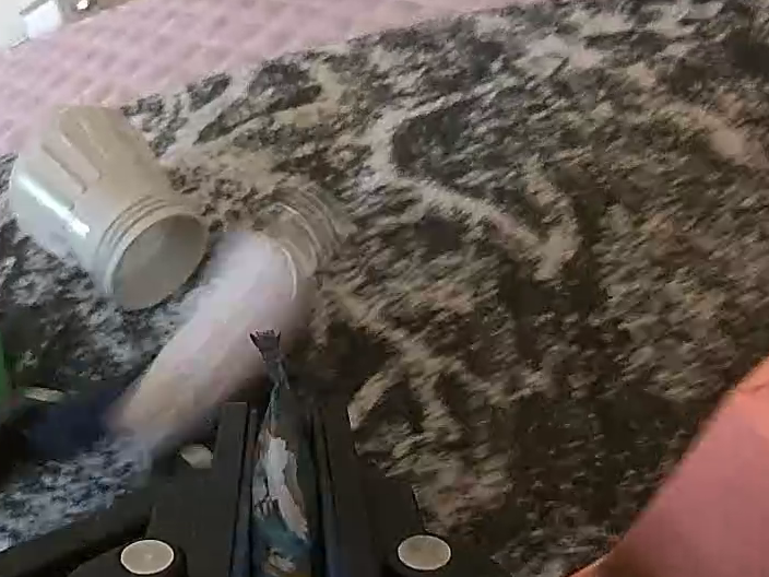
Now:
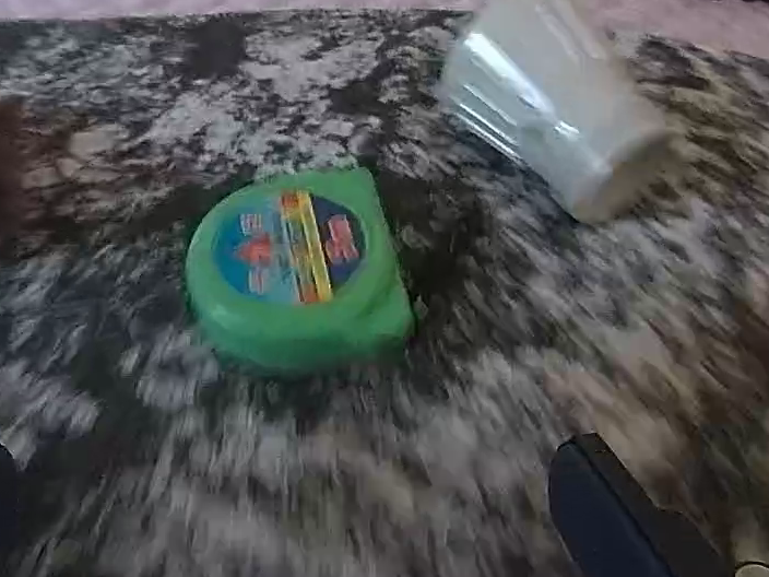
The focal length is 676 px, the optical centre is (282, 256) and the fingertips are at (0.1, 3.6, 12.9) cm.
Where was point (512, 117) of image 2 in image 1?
[61, 237]
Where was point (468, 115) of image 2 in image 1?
[42, 242]
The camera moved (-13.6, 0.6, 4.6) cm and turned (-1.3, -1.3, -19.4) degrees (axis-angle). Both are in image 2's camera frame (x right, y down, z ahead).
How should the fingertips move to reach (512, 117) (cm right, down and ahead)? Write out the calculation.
In image 1: (61, 237)
Lens distortion: small
Corrected for the turn = (61, 237) rotated by (1.3, 1.3, 19.4) degrees = (98, 153)
Disparity in x = 98 - 512 = -414 px
Pixels from centre = 98 - 282 = -184 px
Depth = (focal length × move right - pixels from centre × move ahead) / disparity = (676 × (-13.6) - (-184) × 4.6) / (-414) = (-9193.6 - (-846.4)) / (-414) = -8347.2 / (-414) = 20.2 cm
Right of the camera ≈ 7.3 cm
Down from the camera ≈ -4.4 cm
From the fingertips = (right, down, depth) - fingertips = (7.3, -4.4, 20.2) - (0.1, 3.6, 12.9) = (7.2, -8.0, 7.3) cm
Between the fingers? no
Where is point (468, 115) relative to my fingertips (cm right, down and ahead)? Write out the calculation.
In image 1: (42, 242)
Lens distortion: small
Corrected for the turn = (42, 242) rotated by (1.3, 1.3, 19.4) degrees = (79, 151)
Disparity in x = 79 - 468 = -389 px
Pixels from centre = 79 - 282 = -203 px
Depth = (focal length × move right - pixels from centre × move ahead) / disparity = (676 × (-13.6) - (-203) × 4.6) / (-389) = (-9193.6 - (-933.8)) / (-389) = -8259.8 / (-389) = 21.2 cm
Right of the camera ≈ 6.1 cm
Down from the camera ≈ -4.6 cm
From the fingertips = (right, down, depth) - fingertips = (6.1, -4.6, 21.2) - (0.1, 3.6, 12.9) = (6.0, -8.2, 8.3) cm
Between the fingers? no
